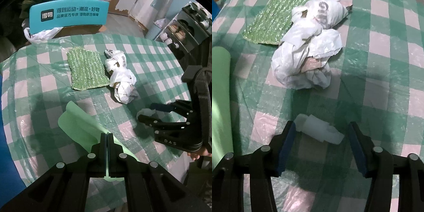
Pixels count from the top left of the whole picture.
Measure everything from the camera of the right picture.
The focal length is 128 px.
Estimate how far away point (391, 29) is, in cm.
14.7
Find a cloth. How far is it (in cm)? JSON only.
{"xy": [215, 91], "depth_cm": 11.2}
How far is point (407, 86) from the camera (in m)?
0.131
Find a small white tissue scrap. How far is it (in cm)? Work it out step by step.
Location: (319, 129)
Edges: (295, 118), (342, 140)
Span in pixels = √((342 − 295)² + (140 − 118)²) = 52 px
Real span ≈ 5.4 cm
Depth = focal length × real span ÷ span in pixels = 128 × 5.4 ÷ 52 = 13.3 cm
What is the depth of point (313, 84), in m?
0.130
